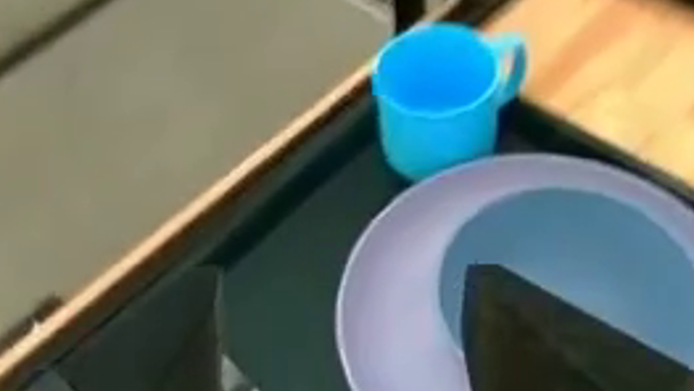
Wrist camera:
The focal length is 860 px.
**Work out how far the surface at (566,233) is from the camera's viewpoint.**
0.533 meters

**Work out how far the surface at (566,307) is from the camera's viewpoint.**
0.095 meters

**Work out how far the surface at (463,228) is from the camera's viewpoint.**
0.512 meters

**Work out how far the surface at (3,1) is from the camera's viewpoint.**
2.054 meters

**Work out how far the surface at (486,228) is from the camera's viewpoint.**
0.518 meters

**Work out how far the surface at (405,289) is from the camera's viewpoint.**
0.570 meters

